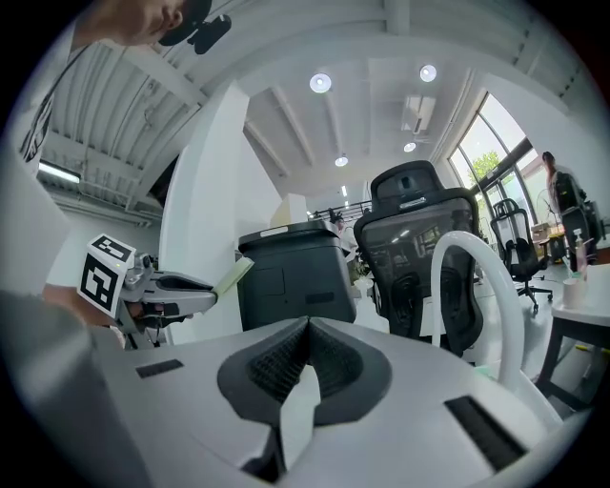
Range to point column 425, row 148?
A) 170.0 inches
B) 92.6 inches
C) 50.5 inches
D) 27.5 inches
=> A
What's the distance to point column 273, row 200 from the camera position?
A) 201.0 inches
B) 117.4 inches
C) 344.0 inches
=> B
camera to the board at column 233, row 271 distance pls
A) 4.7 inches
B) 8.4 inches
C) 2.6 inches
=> B
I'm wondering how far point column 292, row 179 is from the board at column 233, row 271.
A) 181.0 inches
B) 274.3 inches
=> B
